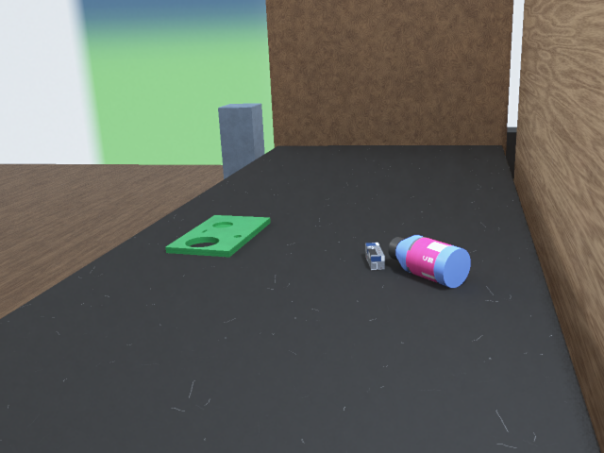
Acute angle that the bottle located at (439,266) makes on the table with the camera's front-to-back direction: 35°
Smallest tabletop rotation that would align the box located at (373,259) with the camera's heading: 1°
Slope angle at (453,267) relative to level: 90°
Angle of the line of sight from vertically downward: 73°
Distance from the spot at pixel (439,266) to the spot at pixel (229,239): 34.5 cm
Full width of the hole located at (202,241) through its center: 5.2 cm
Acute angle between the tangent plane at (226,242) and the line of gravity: 90°
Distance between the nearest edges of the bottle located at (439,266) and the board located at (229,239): 23.2 cm
